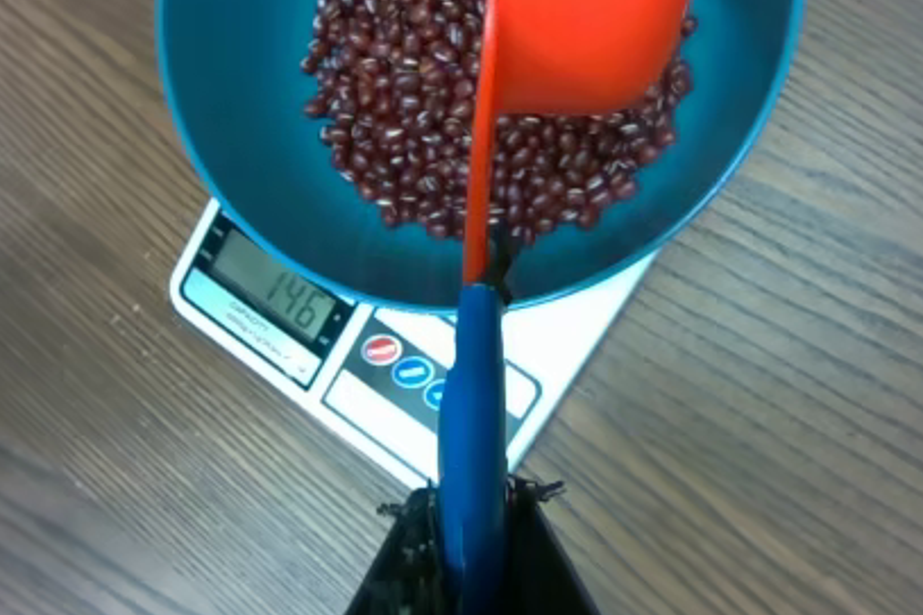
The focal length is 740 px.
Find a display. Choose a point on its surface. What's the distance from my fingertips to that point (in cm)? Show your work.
Where the fingertips would meet: at (491, 530), depth ≈ 9.5 cm
Display: at (300, 305), depth ≈ 27.9 cm
Ahead = object depth - fingertip depth = 27.9 - 9.5 = 18.4 cm
Right of the fingertips ≈ -7.3 cm
Down from the fingertips ≈ -1.8 cm
Distance = √(ahead² + right² + down²) = √(18.4² + (-7.3)² + (-1.8)²) = 19.9 cm
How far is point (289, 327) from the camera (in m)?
0.281
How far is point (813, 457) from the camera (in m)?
0.257
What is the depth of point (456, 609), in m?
0.065
